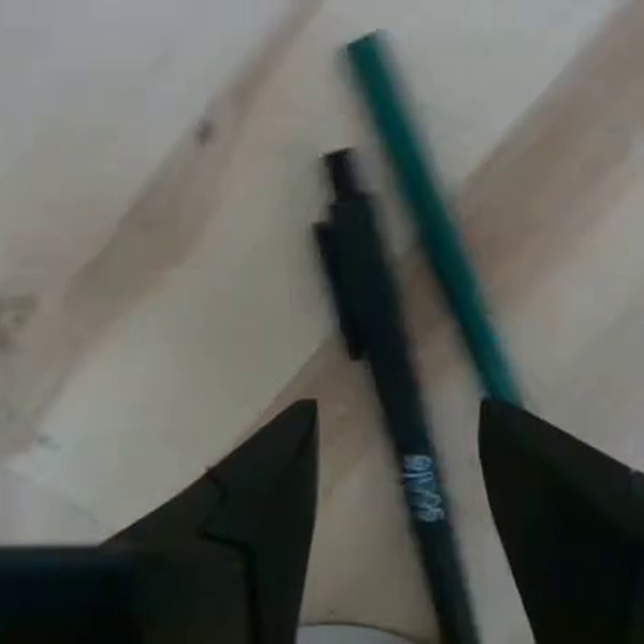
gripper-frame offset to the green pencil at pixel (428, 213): 6 millimeters to the right, 36 millimeters up, 29 millimeters forward
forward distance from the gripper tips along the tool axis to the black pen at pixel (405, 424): 23 millimeters
